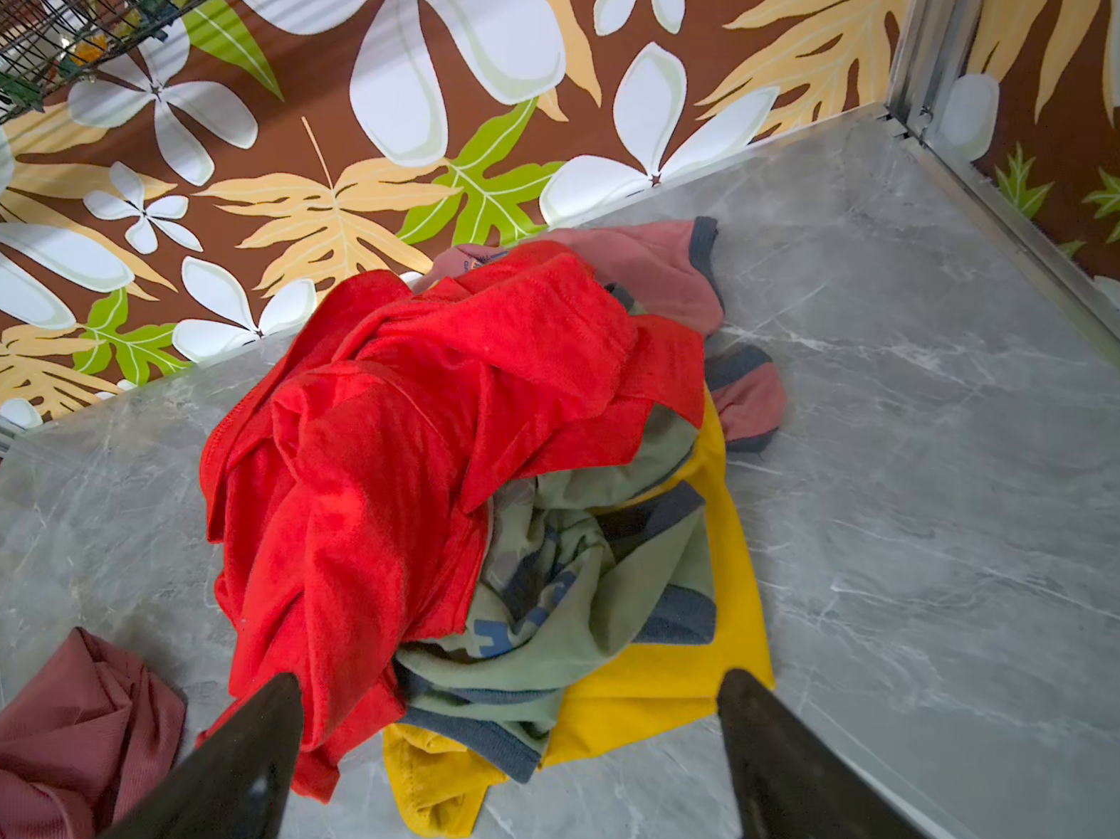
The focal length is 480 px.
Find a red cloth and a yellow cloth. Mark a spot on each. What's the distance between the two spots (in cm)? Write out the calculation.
Red cloth: at (466, 386), depth ≈ 22.4 cm
Yellow cloth: at (651, 692), depth ≈ 24.3 cm
Offset across the image ≈ 17.0 cm
Depth offset = 24.3 - 22.4 = 1.9 cm
Distance = √(offset across the image² + depth offset²) = √(17.0² + 1.9²) = 17.1 cm
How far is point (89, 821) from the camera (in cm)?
30.6
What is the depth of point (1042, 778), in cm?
19.8
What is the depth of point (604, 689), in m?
0.245
